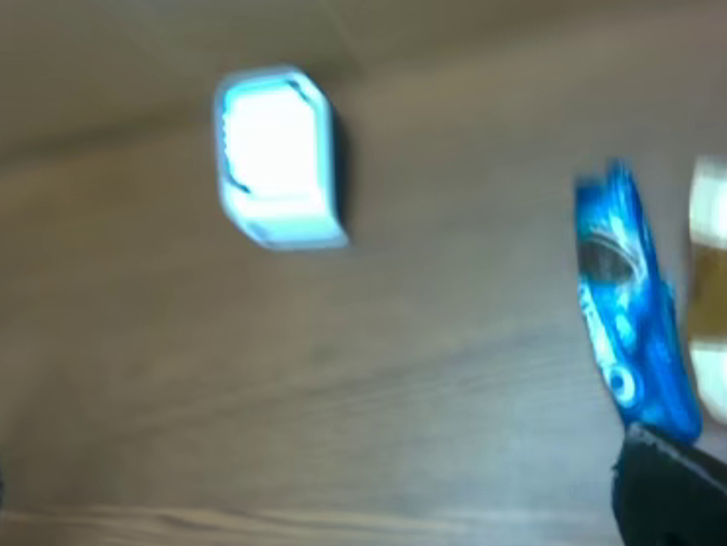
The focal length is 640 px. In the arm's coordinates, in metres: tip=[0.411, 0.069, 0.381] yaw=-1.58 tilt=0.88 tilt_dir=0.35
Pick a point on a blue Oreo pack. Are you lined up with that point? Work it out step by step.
Blue Oreo pack: pixel (627, 294)
Where the gripper would land if lowered straight down: (533, 472)
Error right in the picture ≈ 0.075 m
Error up in the picture ≈ 0.110 m
Picture right, in the arm's axes = (cos(yaw), sin(yaw)) = (cos(-1.58), sin(-1.58)) = (-0.009, -1.000)
Picture up, in the arm's axes = (-sin(yaw), cos(yaw)) = (1.000, -0.009)
Move = error right × picture right + error up × picture up = 0.075 × (-0.009, -1.000) + 0.110 × (1.000, -0.009) = (0.109, -0.076) m
Goal = tip + move = (0.411, 0.069) + (0.109, -0.076) = (0.520, -0.007) m
Distance to move = √(0.109² + (-0.076)²) = 0.133 m
Lined up (within 0.02 m)? 0.133 ≥ 0.02, so no
